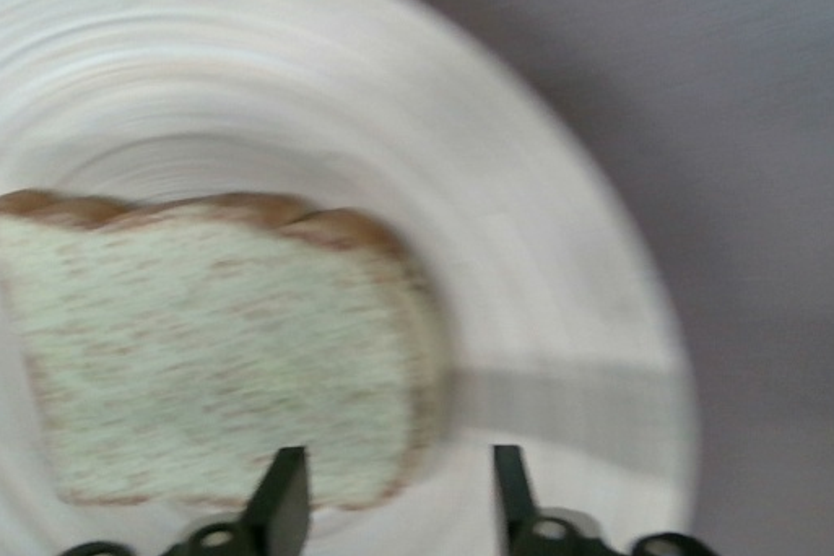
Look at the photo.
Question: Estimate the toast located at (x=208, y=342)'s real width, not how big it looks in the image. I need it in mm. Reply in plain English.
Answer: For the toast located at (x=208, y=342), the width is 142 mm.

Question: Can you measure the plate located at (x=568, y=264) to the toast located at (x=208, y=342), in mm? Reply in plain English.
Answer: A straight line from the plate located at (x=568, y=264) to the toast located at (x=208, y=342) would be 114 mm long.

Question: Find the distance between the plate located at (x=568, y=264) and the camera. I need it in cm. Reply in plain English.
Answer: The range from the camera to the plate located at (x=568, y=264) is 17.7 cm.

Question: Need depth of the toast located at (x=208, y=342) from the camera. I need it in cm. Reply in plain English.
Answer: The camera sees the toast located at (x=208, y=342) at a depth of 19.8 cm.

